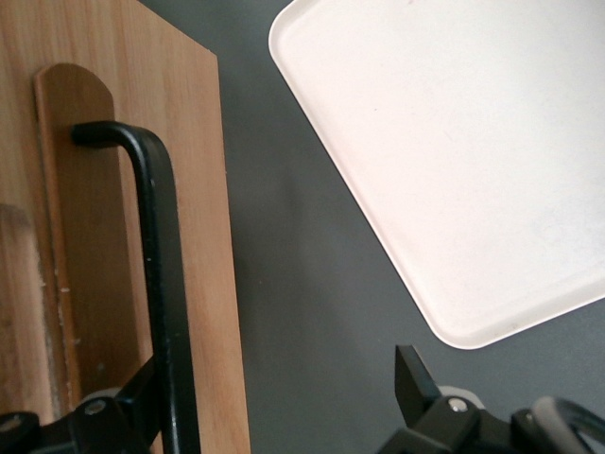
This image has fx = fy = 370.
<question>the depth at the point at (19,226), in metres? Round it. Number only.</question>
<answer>0.12</answer>
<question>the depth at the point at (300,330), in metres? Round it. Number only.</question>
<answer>0.41</answer>
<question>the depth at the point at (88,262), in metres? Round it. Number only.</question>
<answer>0.13</answer>
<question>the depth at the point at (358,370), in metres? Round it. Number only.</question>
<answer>0.40</answer>
